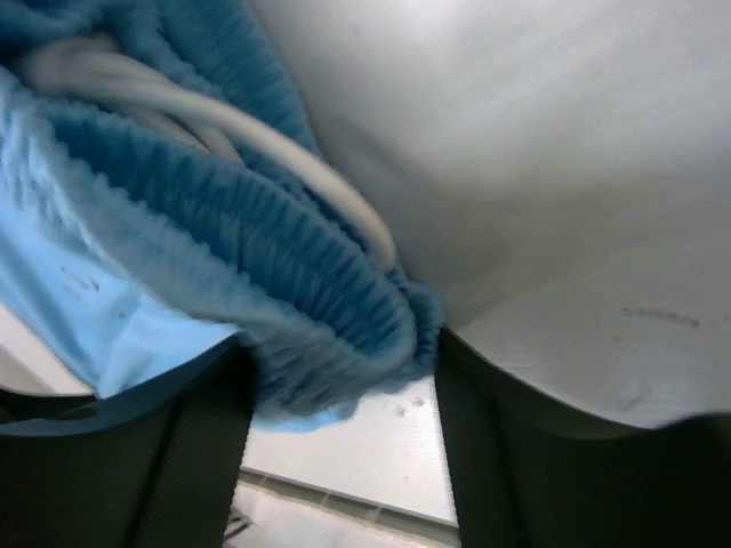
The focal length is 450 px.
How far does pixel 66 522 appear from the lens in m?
0.06

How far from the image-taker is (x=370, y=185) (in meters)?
0.12

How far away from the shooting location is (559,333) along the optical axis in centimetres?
12.4

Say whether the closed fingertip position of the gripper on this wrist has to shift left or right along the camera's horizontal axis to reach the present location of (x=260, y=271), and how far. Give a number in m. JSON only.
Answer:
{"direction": "left", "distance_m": 0.021}

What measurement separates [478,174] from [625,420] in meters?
0.09

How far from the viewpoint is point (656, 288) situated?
10.1cm

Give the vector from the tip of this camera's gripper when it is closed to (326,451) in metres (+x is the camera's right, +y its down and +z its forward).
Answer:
(-0.018, 0.089, 0.126)

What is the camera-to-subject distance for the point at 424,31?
3.53 inches

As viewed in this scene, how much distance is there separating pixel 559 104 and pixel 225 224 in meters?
0.08

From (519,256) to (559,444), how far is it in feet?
0.23

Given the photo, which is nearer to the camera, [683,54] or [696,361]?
[683,54]

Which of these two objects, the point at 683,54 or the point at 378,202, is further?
the point at 378,202

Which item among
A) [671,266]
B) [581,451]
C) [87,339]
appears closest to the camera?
[581,451]

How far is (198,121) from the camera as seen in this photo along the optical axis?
110 mm

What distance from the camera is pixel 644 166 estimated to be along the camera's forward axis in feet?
0.28

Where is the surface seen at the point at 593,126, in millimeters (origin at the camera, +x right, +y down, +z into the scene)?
(44, -30, 86)

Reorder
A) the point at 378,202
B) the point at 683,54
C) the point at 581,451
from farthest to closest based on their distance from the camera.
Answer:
the point at 378,202 → the point at 683,54 → the point at 581,451

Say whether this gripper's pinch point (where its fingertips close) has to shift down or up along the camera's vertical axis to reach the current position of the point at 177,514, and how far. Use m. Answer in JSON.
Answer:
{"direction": "down", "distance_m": 0.025}

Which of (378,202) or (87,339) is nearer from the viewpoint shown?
(378,202)

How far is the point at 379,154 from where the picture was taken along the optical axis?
0.11 metres

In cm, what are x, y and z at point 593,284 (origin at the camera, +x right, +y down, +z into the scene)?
(5.6, 0.1, 10.9)

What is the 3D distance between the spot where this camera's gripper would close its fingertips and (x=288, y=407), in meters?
0.03

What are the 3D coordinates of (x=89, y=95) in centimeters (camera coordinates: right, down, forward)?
(-6.8, -4.6, 10.9)

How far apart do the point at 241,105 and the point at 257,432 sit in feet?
0.85

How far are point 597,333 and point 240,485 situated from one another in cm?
42.6

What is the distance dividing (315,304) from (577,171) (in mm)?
71

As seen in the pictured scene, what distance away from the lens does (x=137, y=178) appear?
0.11 metres
